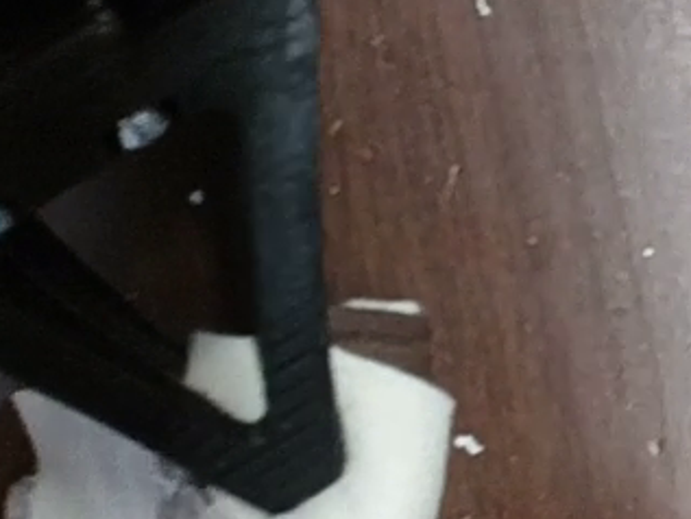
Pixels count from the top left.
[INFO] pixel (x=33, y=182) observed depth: 7.5 centimeters
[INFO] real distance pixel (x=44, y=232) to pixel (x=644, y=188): 10.4 centimeters
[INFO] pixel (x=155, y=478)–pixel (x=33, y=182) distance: 7.6 centimeters
